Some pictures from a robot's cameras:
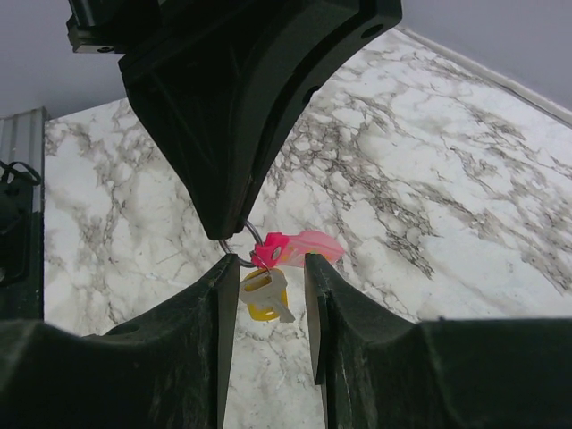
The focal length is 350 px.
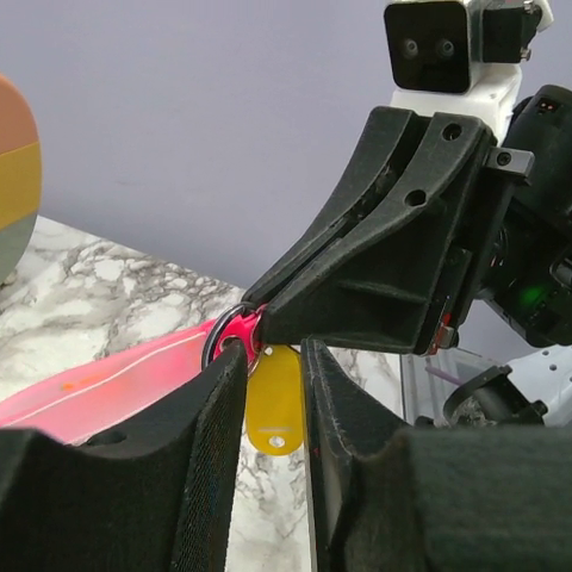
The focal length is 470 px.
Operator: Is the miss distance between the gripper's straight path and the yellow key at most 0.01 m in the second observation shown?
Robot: No.
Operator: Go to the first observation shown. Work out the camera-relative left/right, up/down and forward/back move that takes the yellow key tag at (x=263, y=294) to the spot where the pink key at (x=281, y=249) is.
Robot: 0.01 m right, 0.02 m up and 0.00 m back.
